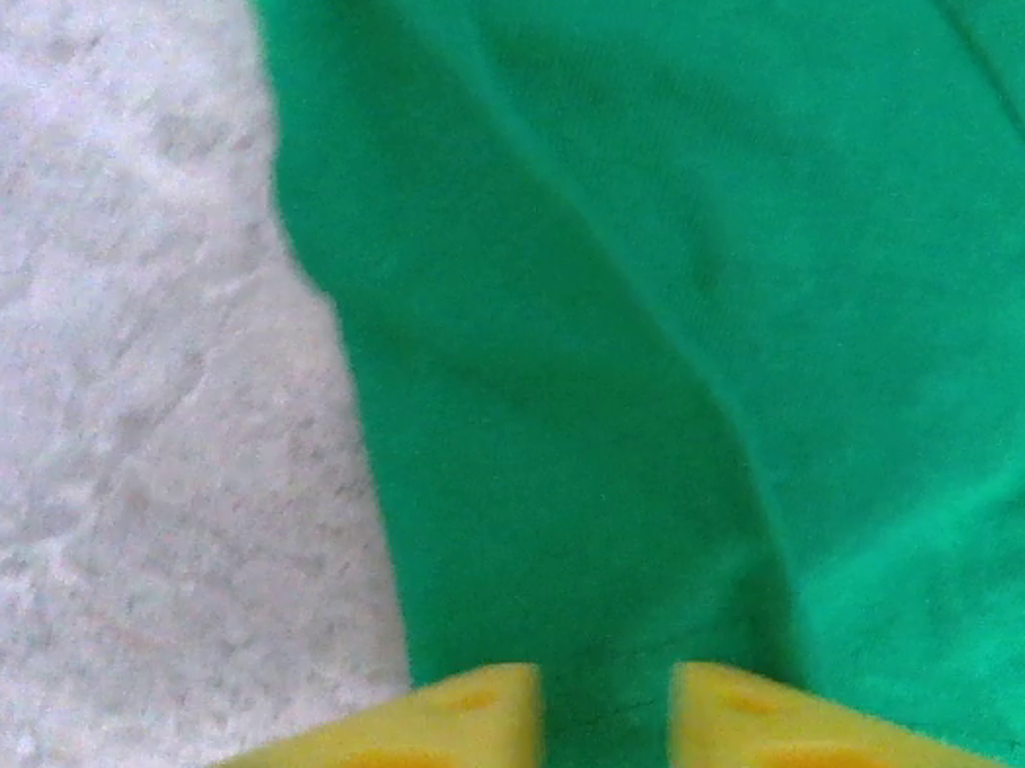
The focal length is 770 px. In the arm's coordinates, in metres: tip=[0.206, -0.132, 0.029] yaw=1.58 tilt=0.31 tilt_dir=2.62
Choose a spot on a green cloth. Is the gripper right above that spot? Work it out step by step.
Green cloth: at (765, 280)
Where the gripper would land: (588, 649)
Error right in the image ~ 0.021 m
Error up in the image ~ 0.051 m
Image right, in the arm's axes = (cos(yaw), sin(yaw)) = (cos(1.58), sin(1.58)) = (-0.009, 1.000)
Image up, in the arm's axes = (-sin(yaw), cos(yaw)) = (-1.000, -0.009)
Move = error right * image right + error up * image up = 0.021 * (-0.009, 1.000) + 0.051 * (-1.000, -0.009) = (-0.051, 0.021) m
Target = tip + move = (0.206, -0.132) + (-0.051, 0.021) = (0.155, -0.111) m
Length of the move = sqrt((-0.051)**2 + 0.021**2) = 0.055 m
Lined up (within 0.02 m)? 0.055 >= 0.02, so no
